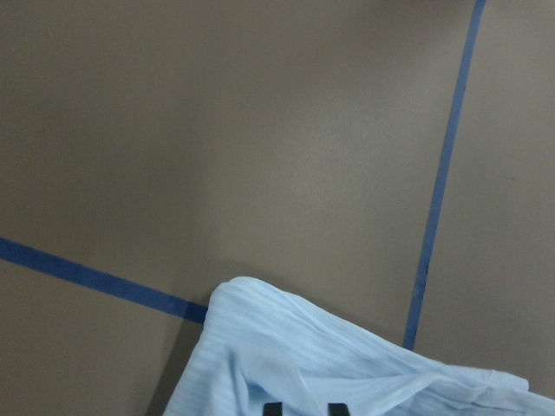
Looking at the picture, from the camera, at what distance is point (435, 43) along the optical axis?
13.23 inches

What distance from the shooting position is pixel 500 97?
0.355 m

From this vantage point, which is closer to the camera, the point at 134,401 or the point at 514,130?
the point at 134,401

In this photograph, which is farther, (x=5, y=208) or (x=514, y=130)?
(x=514, y=130)

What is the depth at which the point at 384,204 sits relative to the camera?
29.2 centimetres

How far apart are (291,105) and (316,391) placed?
0.184m

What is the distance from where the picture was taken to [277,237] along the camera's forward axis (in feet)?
0.846

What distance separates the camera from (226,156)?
254mm

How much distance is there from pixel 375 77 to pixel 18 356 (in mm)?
289

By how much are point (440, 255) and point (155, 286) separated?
8.07 inches

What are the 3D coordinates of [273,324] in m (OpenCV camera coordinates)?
(-0.003, 0.066, 0.233)

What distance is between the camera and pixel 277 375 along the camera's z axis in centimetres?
22.2

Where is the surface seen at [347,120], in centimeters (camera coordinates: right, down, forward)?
(5.0, -6.5, 29.3)

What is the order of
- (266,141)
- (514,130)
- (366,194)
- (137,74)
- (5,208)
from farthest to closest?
(514,130) → (366,194) → (266,141) → (137,74) → (5,208)

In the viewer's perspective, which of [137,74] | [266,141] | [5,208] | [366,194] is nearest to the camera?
[5,208]

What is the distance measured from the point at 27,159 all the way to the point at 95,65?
0.219 feet

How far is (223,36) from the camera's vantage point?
0.266 metres

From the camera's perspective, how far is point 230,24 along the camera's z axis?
0.270 metres

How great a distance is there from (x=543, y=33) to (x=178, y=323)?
1.410ft

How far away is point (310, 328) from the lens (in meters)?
0.243

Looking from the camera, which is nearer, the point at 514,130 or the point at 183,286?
the point at 183,286

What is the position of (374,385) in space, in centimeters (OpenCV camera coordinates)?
(6.0, 10.9, 25.1)

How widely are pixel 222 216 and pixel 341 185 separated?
88 millimetres
